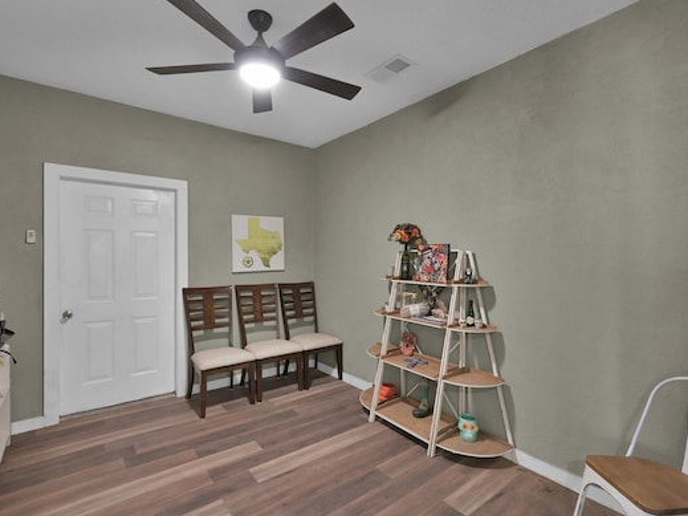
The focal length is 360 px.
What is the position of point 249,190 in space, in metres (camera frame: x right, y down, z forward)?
(-1.04, -0.75, 3.94)

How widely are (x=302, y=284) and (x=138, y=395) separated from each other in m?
1.97

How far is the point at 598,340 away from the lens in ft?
6.64

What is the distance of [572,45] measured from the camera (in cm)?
213

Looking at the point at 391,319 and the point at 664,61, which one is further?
the point at 391,319

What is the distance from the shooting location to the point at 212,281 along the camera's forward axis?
371 cm

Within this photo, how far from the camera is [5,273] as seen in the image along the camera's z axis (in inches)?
107

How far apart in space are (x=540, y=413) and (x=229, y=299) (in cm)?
292

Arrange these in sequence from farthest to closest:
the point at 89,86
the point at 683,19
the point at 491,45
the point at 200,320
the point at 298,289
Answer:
the point at 298,289, the point at 200,320, the point at 89,86, the point at 491,45, the point at 683,19

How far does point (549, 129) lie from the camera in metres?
2.24

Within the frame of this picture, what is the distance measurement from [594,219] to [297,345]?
2.76 metres

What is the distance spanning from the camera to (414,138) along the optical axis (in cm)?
314

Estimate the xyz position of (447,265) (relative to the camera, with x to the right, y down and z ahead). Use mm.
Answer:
(791, 61, 2711)

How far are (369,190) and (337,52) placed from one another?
4.79 feet

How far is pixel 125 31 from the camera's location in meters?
2.15

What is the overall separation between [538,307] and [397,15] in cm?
196

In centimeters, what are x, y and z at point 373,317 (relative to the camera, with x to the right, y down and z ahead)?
(29, 60, 356)

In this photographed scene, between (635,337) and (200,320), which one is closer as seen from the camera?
(635,337)

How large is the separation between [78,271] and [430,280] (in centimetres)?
297

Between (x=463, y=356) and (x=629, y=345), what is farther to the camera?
(x=463, y=356)

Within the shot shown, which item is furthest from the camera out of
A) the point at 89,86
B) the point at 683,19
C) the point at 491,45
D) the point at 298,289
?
the point at 298,289

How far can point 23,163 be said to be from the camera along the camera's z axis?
278 cm

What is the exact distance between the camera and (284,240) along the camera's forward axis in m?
4.20
